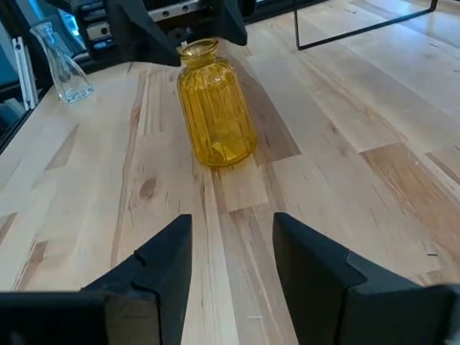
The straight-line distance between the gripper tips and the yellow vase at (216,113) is 17.9 centimeters.
